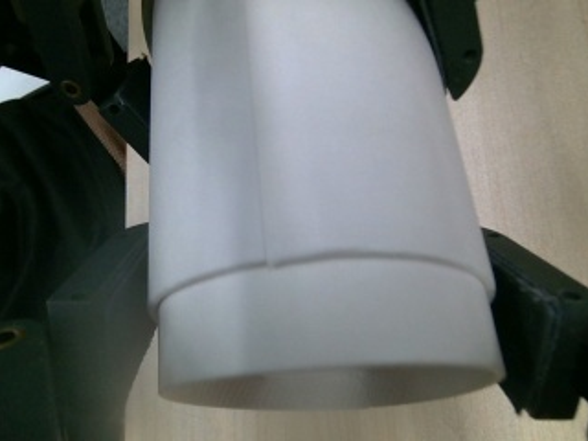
**Any idea how far the spot at pixel (76, 241) is from the spot at pixel (476, 414), in cm? Format: JSON**
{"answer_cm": 23.5}

**The cups at (320, 184) further away than the spot at pixel (476, 414)? Format: JSON**
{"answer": false}

**How far do you reckon the spot at pixel (401, 133) is from the cups at (320, 184), in cm? Format: JSON**
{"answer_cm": 1.7}

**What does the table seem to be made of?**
The table seems to be made of light wood.

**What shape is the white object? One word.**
Cylindrical

**Is the spot at pixel (355, 272) or the spot at pixel (509, 168) the nearer one? Format: JSON**
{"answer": "spot at pixel (355, 272)"}

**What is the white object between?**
The dark gripper fingers

